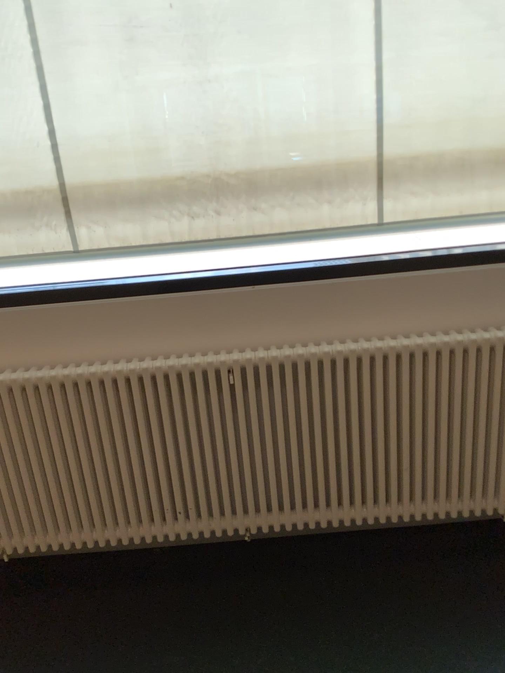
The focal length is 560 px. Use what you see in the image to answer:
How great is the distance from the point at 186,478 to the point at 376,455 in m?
0.72

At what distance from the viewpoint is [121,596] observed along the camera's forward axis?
80.7 inches

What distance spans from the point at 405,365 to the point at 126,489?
3.73ft

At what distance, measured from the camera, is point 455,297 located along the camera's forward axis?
77.3 inches

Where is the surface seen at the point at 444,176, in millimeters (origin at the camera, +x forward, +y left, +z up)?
(4438, -1541, 1221)

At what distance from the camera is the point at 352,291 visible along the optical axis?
1969mm

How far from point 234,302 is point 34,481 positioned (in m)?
1.02

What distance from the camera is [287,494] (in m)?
2.13

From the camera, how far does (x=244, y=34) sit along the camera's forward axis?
75.9 inches

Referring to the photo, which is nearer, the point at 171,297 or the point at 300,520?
the point at 171,297

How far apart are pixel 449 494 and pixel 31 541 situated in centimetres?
163

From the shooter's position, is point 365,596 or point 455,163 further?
point 455,163

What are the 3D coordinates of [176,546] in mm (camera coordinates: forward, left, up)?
(2262, 305, -885)

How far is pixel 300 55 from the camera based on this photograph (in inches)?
77.6

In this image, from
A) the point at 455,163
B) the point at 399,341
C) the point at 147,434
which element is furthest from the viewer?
the point at 455,163

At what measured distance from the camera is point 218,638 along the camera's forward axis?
6.07ft

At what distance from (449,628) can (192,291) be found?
55.6 inches

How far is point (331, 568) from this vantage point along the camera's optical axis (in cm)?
210

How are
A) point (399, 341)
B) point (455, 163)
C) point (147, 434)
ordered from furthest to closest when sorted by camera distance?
point (455, 163)
point (147, 434)
point (399, 341)

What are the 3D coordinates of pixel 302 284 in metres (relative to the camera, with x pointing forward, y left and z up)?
(1.97, -0.18, 0.16)

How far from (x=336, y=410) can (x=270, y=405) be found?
0.24 metres

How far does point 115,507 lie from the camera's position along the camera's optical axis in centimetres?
215

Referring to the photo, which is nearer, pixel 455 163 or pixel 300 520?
pixel 300 520
